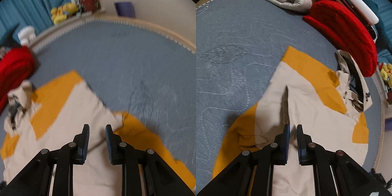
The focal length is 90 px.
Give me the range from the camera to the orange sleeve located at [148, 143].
About 0.159 m.

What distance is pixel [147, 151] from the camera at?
About 0.064 m.

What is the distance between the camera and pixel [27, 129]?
About 0.248 m.

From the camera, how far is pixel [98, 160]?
About 0.169 m.

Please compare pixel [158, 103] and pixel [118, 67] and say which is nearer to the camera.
Pixel [158, 103].

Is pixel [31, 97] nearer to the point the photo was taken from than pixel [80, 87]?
No.

